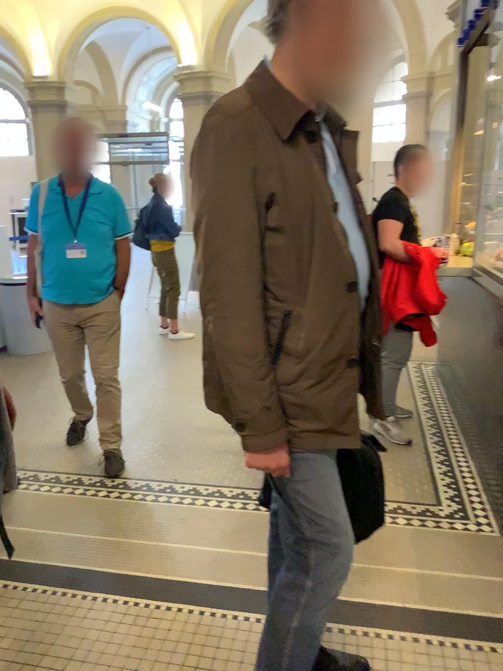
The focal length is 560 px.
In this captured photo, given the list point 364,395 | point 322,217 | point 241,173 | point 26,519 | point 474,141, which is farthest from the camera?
point 474,141

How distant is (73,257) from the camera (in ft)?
9.13

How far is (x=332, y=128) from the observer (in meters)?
1.29

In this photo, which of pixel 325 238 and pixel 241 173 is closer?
pixel 241 173

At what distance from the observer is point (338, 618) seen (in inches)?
75.1

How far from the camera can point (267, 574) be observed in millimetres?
1660

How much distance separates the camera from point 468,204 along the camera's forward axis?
125 inches

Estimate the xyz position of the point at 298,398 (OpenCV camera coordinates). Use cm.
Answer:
(10, 14, 125)

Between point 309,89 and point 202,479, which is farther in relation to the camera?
point 202,479

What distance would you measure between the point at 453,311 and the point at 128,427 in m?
2.17

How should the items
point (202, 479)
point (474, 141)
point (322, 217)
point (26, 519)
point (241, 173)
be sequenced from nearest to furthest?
point (241, 173)
point (322, 217)
point (26, 519)
point (202, 479)
point (474, 141)

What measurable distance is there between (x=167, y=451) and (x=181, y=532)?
0.83m

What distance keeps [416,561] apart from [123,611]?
3.71ft

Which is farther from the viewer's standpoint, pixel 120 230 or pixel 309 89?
pixel 120 230

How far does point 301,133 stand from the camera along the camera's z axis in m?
1.21

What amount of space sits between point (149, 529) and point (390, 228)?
6.74 feet

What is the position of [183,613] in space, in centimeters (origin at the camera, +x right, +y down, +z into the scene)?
(-24, 98, 195)

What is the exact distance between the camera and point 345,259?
121 cm

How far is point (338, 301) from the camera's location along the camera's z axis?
120 cm

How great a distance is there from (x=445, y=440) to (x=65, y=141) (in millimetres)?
2619

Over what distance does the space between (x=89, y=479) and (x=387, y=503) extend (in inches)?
59.4

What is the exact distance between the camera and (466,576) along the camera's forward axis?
2.11 m

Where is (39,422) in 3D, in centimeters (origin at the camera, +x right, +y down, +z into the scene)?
(-139, 58, 364)
